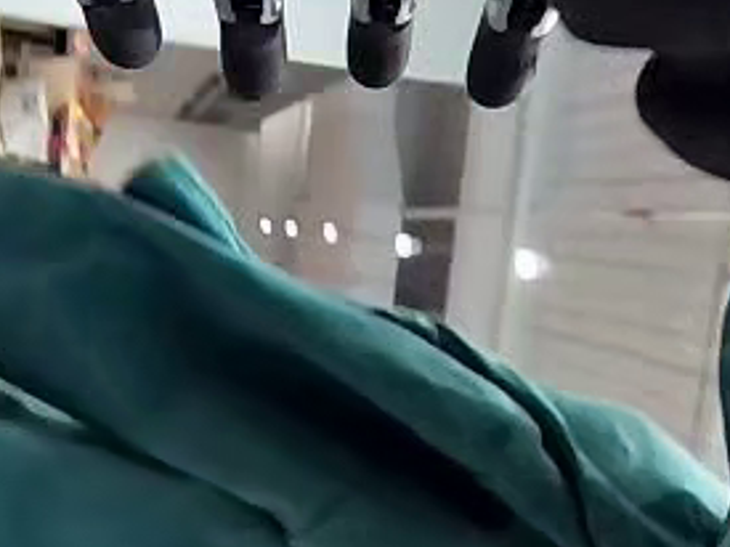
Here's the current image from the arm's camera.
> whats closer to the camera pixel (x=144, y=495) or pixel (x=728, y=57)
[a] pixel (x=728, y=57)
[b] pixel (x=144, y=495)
[a]
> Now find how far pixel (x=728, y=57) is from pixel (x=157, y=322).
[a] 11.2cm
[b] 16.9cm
[a]
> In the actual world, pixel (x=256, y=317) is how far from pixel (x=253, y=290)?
0.5cm
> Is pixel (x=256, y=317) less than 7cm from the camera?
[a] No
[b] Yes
[a]
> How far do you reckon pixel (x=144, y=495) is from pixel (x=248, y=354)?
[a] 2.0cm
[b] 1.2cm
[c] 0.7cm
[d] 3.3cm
[d]
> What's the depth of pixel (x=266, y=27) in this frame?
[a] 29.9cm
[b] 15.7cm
[b]
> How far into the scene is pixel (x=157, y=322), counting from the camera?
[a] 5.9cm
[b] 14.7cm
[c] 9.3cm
[b]
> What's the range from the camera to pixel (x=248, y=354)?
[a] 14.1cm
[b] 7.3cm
[a]
